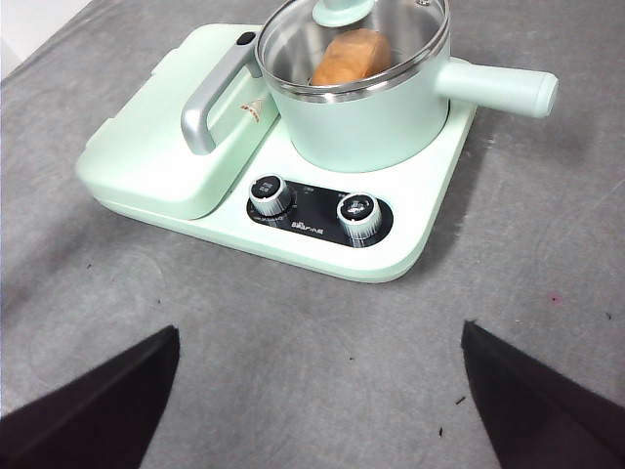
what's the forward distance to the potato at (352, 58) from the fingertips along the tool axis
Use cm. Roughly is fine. Approx. 27 cm.
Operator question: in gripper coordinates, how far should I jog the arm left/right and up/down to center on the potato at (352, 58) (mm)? Right 24 mm, then up 75 mm.
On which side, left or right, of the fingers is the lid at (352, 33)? Right.
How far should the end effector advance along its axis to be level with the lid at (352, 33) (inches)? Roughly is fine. Approx. 11 in.
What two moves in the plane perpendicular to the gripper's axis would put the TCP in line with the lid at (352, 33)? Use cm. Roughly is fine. Right 3 cm, then up 9 cm.
